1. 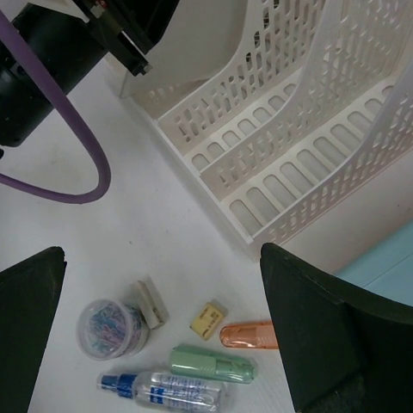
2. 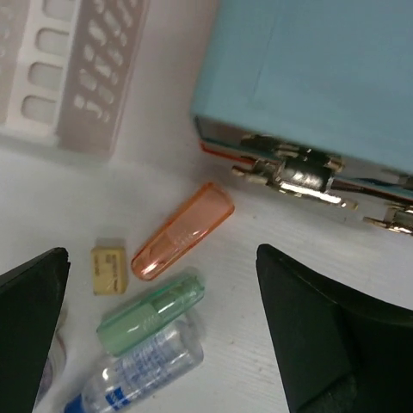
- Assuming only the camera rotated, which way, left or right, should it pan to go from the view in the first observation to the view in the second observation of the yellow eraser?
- Right.
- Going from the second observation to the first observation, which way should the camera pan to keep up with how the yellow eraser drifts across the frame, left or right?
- Right.
